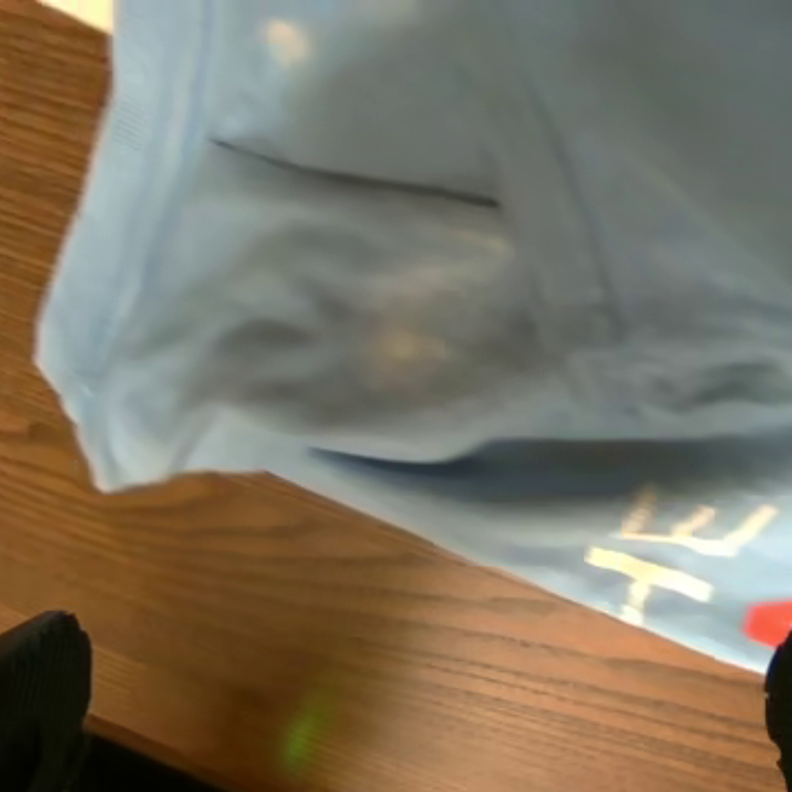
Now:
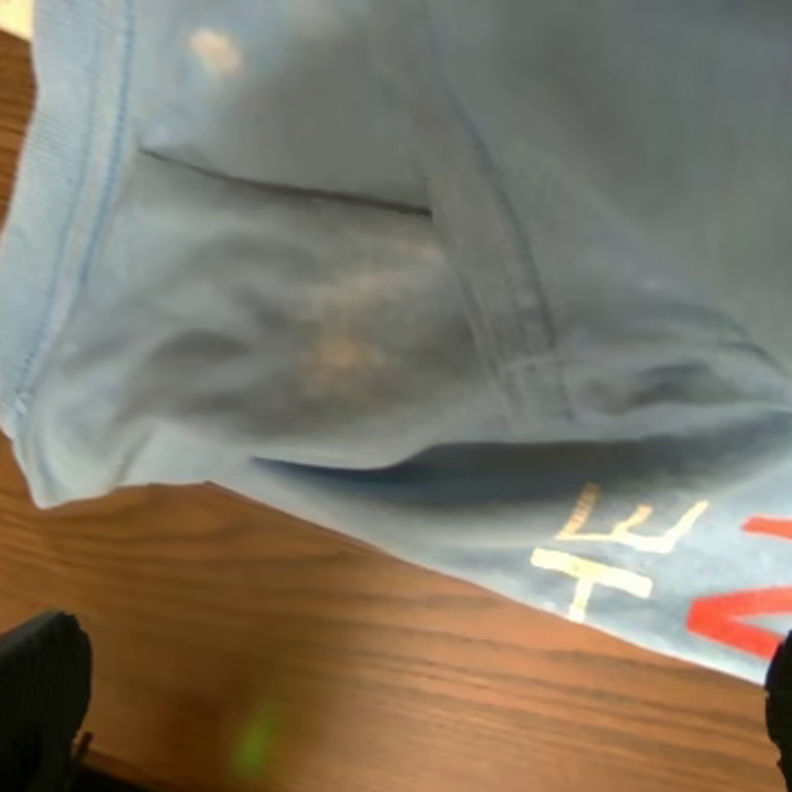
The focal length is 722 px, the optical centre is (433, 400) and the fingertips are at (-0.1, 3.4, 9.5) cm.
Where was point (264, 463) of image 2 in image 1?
[320, 453]
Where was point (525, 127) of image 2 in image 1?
[599, 119]
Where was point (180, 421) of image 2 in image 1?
[240, 409]
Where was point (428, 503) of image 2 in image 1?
[484, 498]
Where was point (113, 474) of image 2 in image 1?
[173, 460]
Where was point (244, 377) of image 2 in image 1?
[305, 366]
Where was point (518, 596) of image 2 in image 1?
[573, 595]
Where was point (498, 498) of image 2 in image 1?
[557, 496]
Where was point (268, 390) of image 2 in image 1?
[329, 380]
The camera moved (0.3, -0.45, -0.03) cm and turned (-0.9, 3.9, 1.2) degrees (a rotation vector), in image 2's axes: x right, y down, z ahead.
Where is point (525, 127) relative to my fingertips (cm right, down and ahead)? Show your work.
Match in image 1: (599, 119)
Lens distortion: small, but the point shifts too little to triangulate reliably
Depth by eye: about 14.4 cm
Right of the camera = (x - centre x) * depth / focal length = (525 - 433) * 14.4 / 722 = 1.8 cm
Down from the camera = (y - centre y) * depth / focal length = (127 - 400) * 14.4 / 722 = -5.4 cm
From the fingertips = (right, down, depth) - fingertips = (1.8, -5.4, 14.4) - (-0.1, 3.4, 9.5) = (1.9, -8.8, 4.9) cm
If I closed now, would that point be between the fingertips? no
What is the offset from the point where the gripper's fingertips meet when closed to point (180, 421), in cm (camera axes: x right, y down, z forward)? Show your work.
Match in image 1: (240, 409)
Lens distortion: small
Without the rotation = (240, 409) rotated by (0.9, -3.9, -1.2) degrees = (186, 402)
Disparity in y = 402 - 421 = -19 px
Pixels from centre = 402 - 400 = 2 px
Depth = (focal length * move down - pixels from centre * move ahead) / disparity = (722 * (-0.45) - 2 * (-0.03)) / (-19) = (-324.9 - (-0.06)) / (-19) = -324.84 / (-19) = 17.1 cm
Right of the camera = (x - centre x) * depth / focal length = (180 - 433) * 17.1 / 722 = -6.0 cm
Down from the camera = (y - centre y) * depth / focal length = (421 - 400) * 17.1 / 722 = 0.5 cm
From the fingertips = (right, down, depth) - fingertips = (-6.0, 0.5, 17.1) - (-0.1, 3.4, 9.5) = (-5.9, -2.9, 7.6) cm
If I closed now, would that point be between the fingertips? no
